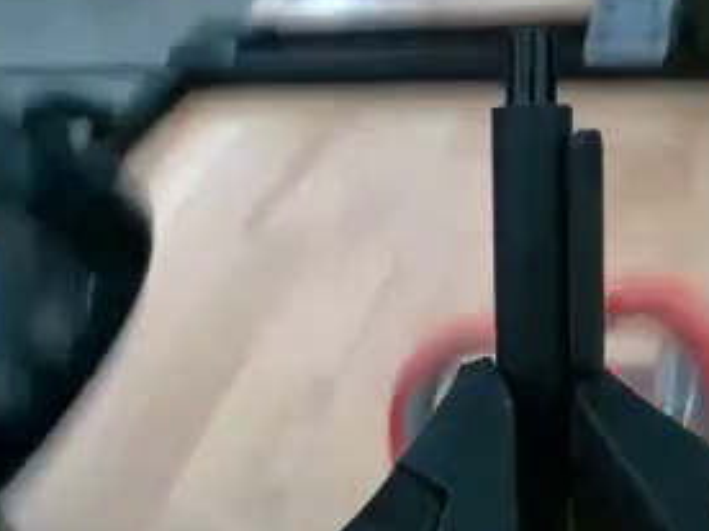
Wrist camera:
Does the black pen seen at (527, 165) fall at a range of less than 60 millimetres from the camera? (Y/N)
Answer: N.
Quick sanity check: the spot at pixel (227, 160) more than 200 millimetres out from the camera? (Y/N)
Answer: Y.
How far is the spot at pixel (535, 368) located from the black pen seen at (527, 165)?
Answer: 24 millimetres.
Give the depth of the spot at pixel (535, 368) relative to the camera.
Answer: 98 millimetres.
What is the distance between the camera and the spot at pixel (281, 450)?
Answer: 327 millimetres.
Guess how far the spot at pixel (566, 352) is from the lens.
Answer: 99 millimetres.
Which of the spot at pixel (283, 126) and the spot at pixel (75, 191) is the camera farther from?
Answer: The spot at pixel (283, 126).
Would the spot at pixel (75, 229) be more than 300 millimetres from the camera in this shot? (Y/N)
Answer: N.
